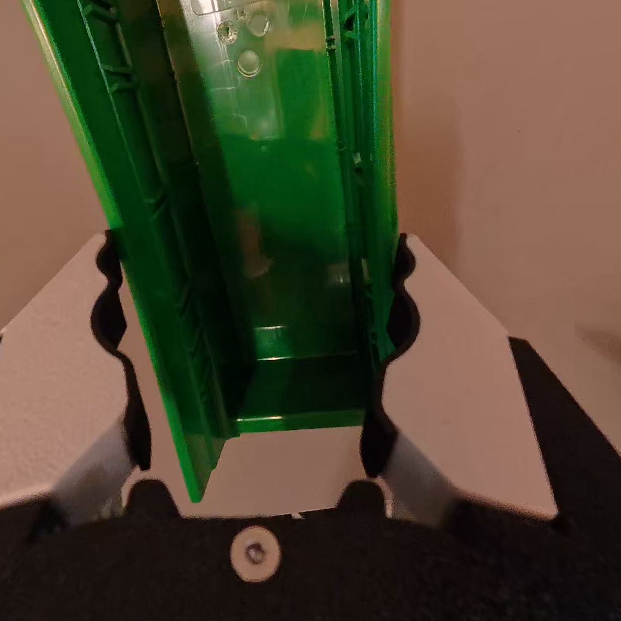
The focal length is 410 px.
### In this picture, how far from the camera is the top bin at (x=246, y=102)? Give it in centimeters.
About 18 cm

### Please report the distance between the lens and point (x=472, y=20). Give it in centimeters.
About 23 cm

### Give the depth of point (x=382, y=98) relative to the camera. Give it in centimeters.
About 12 cm

### Estimate the true distance between the top bin at (x=246, y=102) and point (x=128, y=61). Give it in centimeters.
About 6 cm

### What's the range from the camera to point (x=361, y=177)? Give it in centimeters.
About 15 cm

### Is the distance from the camera to point (x=128, y=61) smaller than the distance from the camera to point (x=585, y=397)? (yes/no)
Yes

### camera to point (x=203, y=99) distance pls
Give it in centimeters.
About 18 cm

